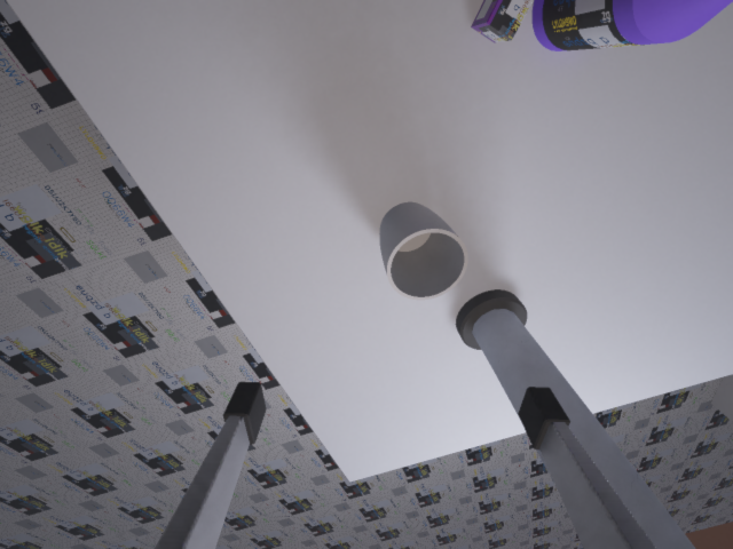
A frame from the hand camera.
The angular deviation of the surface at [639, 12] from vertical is 32°.
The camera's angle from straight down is 33°.
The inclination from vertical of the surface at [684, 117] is 90°.
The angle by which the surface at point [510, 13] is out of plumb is 90°.
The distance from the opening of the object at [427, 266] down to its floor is 8cm.
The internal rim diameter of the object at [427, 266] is 7cm.
